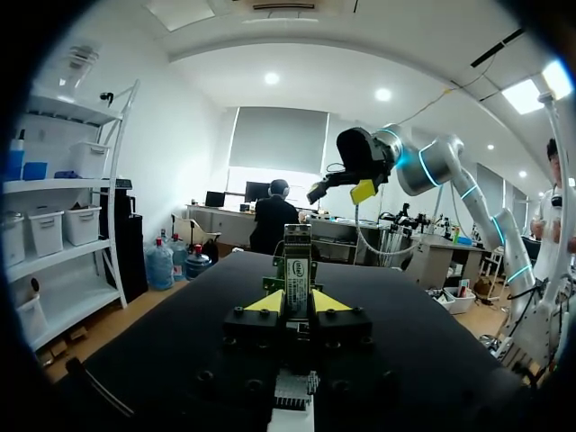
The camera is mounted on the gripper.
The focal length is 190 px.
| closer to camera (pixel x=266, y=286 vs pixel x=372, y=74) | pixel x=266, y=286 |
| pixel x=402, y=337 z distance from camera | 276 millimeters |
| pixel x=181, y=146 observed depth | 2136 millimeters |
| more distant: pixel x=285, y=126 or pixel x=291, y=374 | pixel x=285, y=126 |
